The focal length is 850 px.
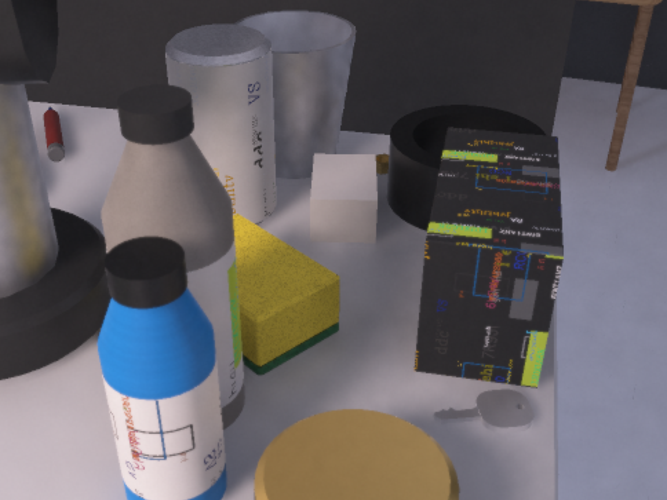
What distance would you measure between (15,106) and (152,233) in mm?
127

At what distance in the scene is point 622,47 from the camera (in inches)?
105.41

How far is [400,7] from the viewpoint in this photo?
0.84 m

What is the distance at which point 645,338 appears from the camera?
1671mm

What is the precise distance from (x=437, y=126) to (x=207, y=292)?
0.987ft

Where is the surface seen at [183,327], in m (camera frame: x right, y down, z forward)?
(-0.057, 0.030, 0.321)

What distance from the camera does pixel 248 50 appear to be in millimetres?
511

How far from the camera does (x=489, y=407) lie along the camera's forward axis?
1.400ft

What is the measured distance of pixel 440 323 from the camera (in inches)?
17.02

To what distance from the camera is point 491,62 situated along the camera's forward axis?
2.811ft

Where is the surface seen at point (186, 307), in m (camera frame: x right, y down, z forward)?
(-0.056, 0.022, 0.323)

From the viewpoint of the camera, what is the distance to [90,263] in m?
0.47

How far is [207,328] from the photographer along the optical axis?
33.5 centimetres

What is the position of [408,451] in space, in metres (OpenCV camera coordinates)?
(0.032, 0.086, 0.359)

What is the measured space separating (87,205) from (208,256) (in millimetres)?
269
